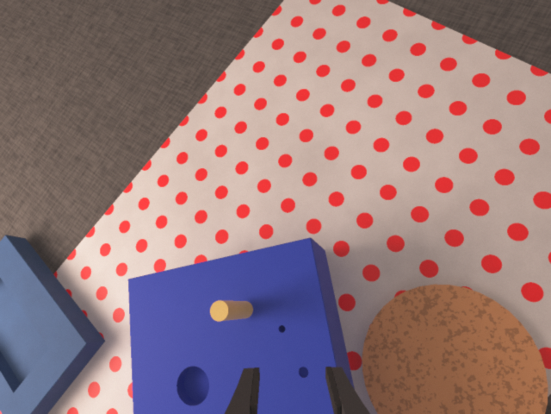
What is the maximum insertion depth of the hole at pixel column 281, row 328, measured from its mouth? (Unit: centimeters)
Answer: 0.4
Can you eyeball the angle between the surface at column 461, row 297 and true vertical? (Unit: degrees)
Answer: 90
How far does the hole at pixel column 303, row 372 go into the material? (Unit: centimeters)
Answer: 0.3
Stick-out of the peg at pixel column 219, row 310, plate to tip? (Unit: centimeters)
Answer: 3.5
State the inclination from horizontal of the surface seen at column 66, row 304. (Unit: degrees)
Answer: 90
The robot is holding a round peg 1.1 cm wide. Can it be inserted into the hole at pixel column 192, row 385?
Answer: Yes.
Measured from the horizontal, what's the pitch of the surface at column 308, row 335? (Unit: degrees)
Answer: 0
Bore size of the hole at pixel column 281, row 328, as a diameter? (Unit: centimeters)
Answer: 0.4
